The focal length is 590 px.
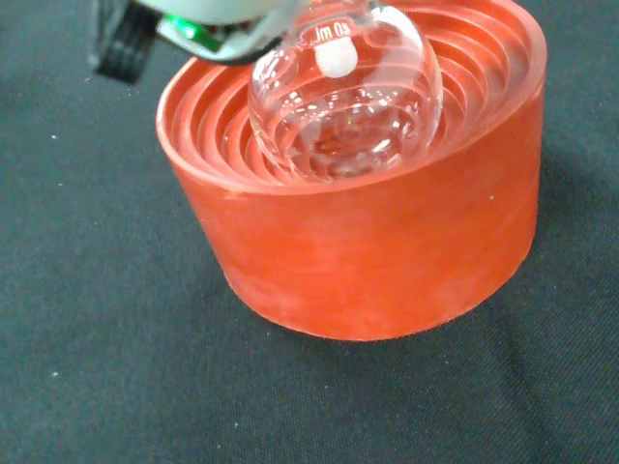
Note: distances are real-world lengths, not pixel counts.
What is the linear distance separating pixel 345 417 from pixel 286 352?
2.4cm

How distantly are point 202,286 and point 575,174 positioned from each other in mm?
113

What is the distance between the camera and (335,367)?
0.143 meters

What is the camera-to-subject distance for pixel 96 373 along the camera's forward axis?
0.158 metres

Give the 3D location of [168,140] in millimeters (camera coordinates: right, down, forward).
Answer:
(-34, -22, 140)

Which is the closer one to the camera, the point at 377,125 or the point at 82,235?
the point at 377,125

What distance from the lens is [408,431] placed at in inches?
5.01

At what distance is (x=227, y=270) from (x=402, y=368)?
0.052m

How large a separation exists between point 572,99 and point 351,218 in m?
0.121

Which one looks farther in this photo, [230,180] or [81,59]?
[81,59]

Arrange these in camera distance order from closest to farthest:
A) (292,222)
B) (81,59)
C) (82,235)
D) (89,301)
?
(292,222), (89,301), (82,235), (81,59)

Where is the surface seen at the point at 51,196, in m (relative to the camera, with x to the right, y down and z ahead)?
(-0.099, -0.014, 0.226)

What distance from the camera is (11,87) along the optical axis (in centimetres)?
31.3

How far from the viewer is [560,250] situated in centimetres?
15.4

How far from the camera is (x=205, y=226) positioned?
149 mm

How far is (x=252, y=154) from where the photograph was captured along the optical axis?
162 millimetres

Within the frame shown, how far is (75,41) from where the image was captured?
0.342 meters

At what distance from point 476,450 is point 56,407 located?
103 millimetres

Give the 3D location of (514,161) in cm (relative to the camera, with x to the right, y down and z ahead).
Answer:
(4.3, -1.5, 12.6)

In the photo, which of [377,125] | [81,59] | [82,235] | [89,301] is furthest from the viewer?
[81,59]

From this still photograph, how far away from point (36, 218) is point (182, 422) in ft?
0.377

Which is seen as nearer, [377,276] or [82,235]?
[377,276]

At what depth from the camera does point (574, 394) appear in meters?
0.125
